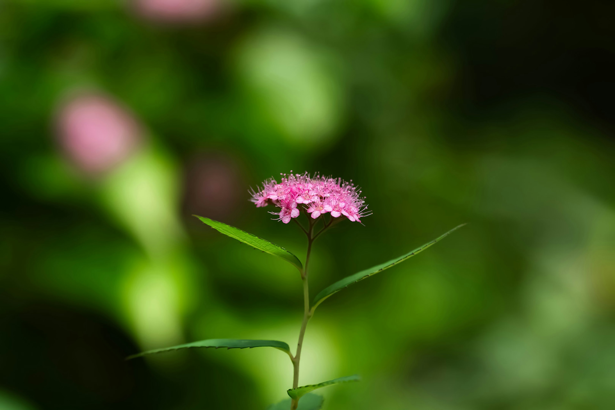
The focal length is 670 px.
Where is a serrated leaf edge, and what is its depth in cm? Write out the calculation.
Location: (384, 268)
Edges: (311, 308), (466, 223)
Apparent size = √((466 - 311)² + (308 - 223)²) = 177 px
Physical size ≈ 6.5 cm
Depth = focal length × physical size / apparent size = 670 × 6.5 / 177 = 24.6 cm
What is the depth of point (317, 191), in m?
0.28
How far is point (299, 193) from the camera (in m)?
0.28
